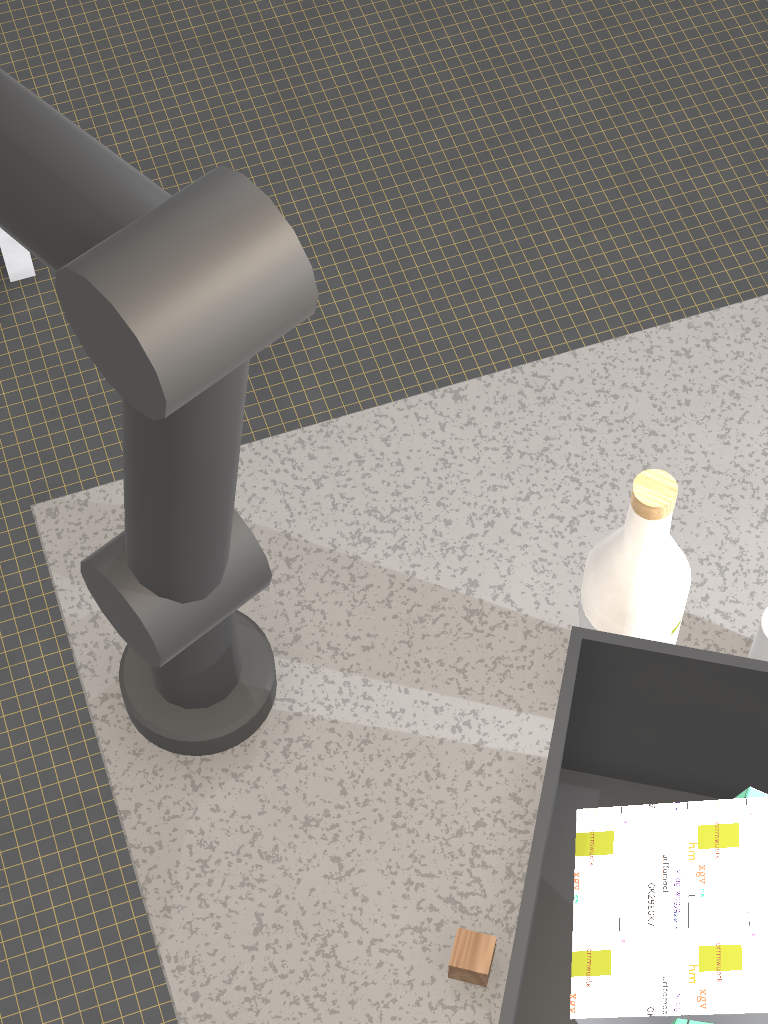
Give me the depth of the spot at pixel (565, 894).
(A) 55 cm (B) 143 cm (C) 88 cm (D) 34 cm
B
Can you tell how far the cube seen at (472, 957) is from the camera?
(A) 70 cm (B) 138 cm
B
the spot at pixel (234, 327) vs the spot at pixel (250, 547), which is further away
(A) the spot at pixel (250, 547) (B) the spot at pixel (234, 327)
A
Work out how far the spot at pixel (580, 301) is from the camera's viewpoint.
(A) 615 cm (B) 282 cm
B
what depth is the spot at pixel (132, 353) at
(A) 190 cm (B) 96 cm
B
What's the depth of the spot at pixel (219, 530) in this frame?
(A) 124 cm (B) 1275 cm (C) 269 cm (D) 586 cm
A
